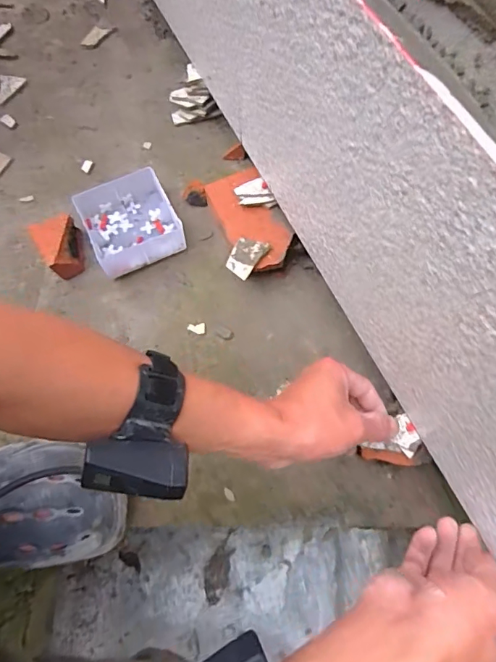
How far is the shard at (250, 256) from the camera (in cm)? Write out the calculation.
Edge pixels: (263, 242), (236, 276)
Real size ≈ 5.2 cm
Size in pixels = √((263 - 236)² + (276 - 242)²) = 43 px
Focal length ≈ 460 px
Distance from the camera = focal length · real size / size in pixels = 460 · 5.2 / 43 = 55.6 cm
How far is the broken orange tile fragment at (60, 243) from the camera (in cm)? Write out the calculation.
Edge pixels: (47, 218), (77, 276)
Real size ≈ 8.2 cm
Size in pixels = √((77 - 47)² + (276 - 218)²) = 65 px
Distance from the camera = focal length · real size / size in pixels = 460 · 8.2 / 65 = 58.0 cm
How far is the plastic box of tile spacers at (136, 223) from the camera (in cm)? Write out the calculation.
Edge pixels: (89, 241), (172, 206)
Real size ≈ 11.7 cm
Size in pixels = √((172 - 89)² + (241 - 206)²) = 90 px
Distance from the camera = focal length · real size / size in pixels = 460 · 11.7 / 90 = 59.8 cm
